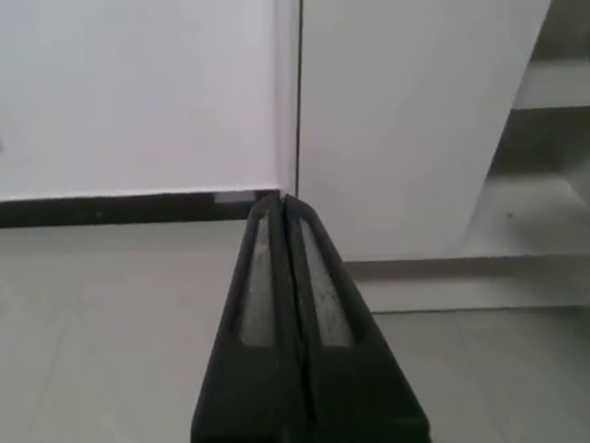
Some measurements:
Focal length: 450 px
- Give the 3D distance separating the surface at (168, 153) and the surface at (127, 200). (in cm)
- 15.1 cm.
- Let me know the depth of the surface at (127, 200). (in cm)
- 94.3 cm.
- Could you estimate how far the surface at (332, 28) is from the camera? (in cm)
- 49.8 cm.
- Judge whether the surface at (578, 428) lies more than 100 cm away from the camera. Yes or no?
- No.
